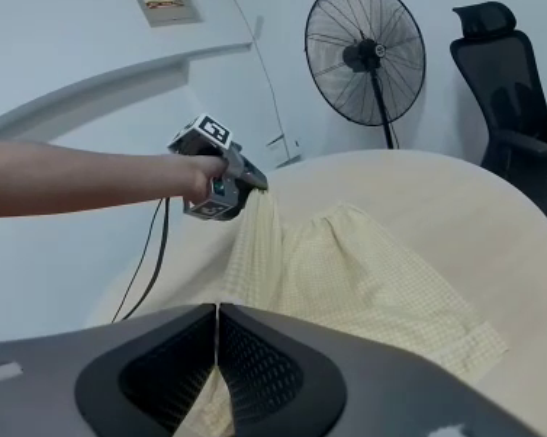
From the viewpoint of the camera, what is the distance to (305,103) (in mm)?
1593

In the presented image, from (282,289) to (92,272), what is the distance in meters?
0.977

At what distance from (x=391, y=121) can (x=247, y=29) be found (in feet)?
4.031

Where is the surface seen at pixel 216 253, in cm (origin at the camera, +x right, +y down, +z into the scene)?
(-14.3, 9.2, 54.8)

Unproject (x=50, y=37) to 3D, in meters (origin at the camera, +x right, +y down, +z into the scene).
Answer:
(-0.905, -0.769, 0.424)

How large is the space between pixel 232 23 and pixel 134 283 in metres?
1.740

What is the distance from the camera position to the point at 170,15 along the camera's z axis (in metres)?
0.864

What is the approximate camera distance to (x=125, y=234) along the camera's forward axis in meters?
0.931

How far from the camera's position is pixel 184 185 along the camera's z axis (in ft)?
0.945

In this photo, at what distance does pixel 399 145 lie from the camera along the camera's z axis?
1469 millimetres

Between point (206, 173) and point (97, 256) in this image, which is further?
point (97, 256)

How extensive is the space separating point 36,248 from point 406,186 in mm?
1320

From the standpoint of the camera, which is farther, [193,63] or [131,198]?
[193,63]

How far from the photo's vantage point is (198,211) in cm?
33.6

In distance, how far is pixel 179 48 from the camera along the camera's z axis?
3.041 ft

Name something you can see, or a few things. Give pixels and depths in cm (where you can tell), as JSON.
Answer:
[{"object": "fan", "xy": [366, 54], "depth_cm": 94.4}, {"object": "chair", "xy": [502, 80]}]

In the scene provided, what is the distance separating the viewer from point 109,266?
873 millimetres
